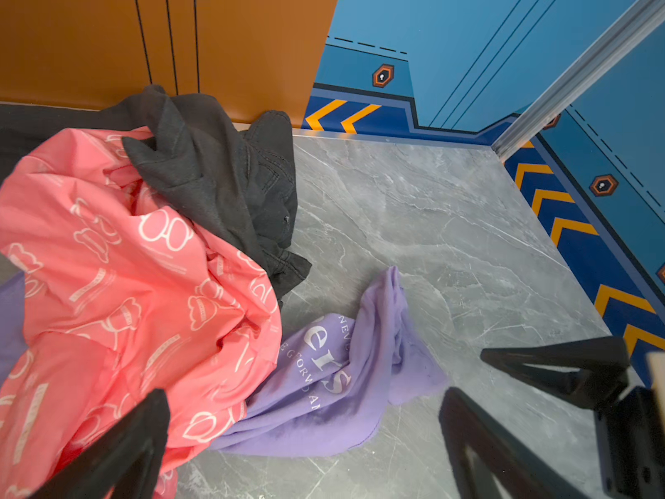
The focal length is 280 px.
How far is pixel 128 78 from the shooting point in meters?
0.41

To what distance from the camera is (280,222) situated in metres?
0.36

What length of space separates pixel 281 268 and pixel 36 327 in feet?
0.72

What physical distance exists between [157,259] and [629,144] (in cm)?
86.5

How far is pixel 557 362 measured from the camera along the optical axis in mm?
205

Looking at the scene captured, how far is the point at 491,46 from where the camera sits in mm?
565

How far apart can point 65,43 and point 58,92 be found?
0.08 meters

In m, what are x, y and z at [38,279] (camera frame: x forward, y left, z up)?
(0.232, 0.270, -0.025)

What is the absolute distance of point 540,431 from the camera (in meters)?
0.44

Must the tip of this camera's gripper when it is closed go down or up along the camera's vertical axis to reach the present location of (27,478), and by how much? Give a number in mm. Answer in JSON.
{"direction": "down", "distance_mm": 76}

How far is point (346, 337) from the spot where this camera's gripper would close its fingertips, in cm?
26.8

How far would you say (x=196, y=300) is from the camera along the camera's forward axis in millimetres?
243

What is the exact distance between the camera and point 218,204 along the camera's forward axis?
0.830 feet

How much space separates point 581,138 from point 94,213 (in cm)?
91.6

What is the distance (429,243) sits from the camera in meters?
0.54

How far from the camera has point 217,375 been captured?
208 millimetres

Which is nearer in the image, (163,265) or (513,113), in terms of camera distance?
(163,265)

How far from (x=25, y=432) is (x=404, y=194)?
578mm

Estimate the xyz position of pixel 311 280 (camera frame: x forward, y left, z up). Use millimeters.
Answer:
(419, 34, -43)

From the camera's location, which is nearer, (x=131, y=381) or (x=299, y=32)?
(x=131, y=381)

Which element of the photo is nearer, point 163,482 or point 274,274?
point 163,482

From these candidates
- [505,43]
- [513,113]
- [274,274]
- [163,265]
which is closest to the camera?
[163,265]

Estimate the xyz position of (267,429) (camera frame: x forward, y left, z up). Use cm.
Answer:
(26.4, 6.4, -16.0)

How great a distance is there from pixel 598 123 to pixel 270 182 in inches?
29.14

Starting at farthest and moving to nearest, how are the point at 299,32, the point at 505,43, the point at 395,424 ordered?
the point at 505,43
the point at 299,32
the point at 395,424

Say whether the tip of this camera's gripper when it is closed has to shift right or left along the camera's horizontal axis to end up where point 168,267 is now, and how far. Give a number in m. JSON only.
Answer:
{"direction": "left", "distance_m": 0.114}

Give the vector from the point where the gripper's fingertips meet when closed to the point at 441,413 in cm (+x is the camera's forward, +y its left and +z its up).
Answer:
(0.9, -4.7, -0.5)
